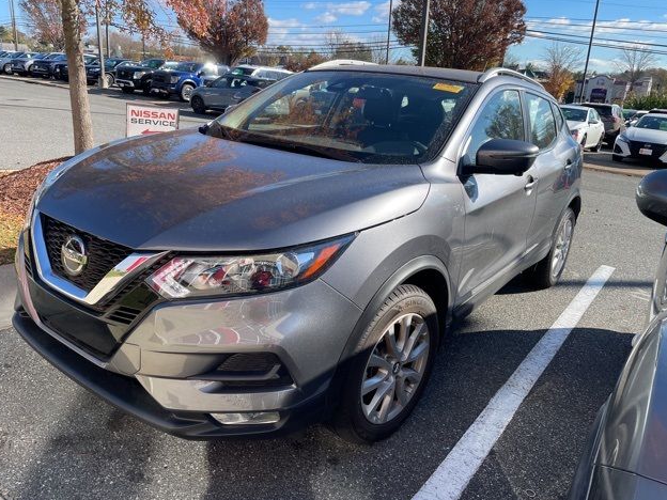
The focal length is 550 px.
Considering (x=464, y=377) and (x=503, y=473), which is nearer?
(x=503, y=473)

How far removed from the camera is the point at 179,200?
217 centimetres

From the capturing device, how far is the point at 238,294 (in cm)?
192

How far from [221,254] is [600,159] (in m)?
17.1

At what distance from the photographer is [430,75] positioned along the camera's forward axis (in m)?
3.43

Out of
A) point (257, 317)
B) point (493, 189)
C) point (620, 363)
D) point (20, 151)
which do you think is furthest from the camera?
point (20, 151)

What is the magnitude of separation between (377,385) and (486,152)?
4.14 ft

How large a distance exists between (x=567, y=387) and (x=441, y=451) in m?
1.11

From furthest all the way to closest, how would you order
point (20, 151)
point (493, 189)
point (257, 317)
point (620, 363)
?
point (20, 151) → point (620, 363) → point (493, 189) → point (257, 317)

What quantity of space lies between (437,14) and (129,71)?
47.5 ft

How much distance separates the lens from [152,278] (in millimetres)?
1927

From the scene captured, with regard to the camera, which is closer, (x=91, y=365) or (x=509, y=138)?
(x=91, y=365)

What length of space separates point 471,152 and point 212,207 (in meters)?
1.53

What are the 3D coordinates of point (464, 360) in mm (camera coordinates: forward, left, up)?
(3483, -831, -702)

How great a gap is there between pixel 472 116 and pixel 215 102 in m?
17.7

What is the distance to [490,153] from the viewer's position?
2.72 meters

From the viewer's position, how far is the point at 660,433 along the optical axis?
129 centimetres

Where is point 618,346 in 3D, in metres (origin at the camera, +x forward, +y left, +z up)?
(3.86, -2.00, -0.68)

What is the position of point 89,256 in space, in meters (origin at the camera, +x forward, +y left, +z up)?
(2.10, 0.93, -0.03)

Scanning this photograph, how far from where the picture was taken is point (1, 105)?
16129 millimetres

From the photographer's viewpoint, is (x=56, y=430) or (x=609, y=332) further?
(x=609, y=332)

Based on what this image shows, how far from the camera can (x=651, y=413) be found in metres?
1.36

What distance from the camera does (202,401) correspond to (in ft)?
6.41
